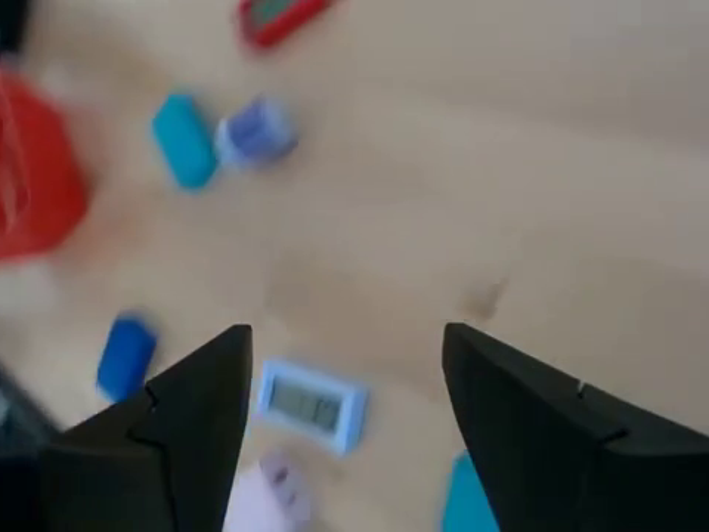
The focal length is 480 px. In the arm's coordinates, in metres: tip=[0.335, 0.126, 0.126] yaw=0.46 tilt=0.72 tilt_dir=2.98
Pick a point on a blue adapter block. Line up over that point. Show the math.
Blue adapter block: pixel (180, 127)
Going straight down, the gripper lands at: (506, 313)
Gap right in the picture ≈ -0.206 m
Gap up in the picture ≈ 0.120 m
Picture right, in the arm's axes = (cos(yaw), sin(yaw)) = (cos(0.46), sin(0.46)) = (0.896, 0.444)
Picture up, in the arm's axes = (-sin(yaw), cos(yaw)) = (-0.444, 0.896)
Move = gap right × picture right + gap up × picture up = -0.206 × (0.896, 0.444) + 0.120 × (-0.444, 0.896) = (-0.238, 0.016) m
Target = tip + move = (0.335, 0.126) + (-0.238, 0.016) = (0.097, 0.142) m
Distance to move = √((-0.238)² + 0.016²) = 0.239 m
Lined up to begin with (within 0.02 m)? 0.239 ≥ 0.02, so no
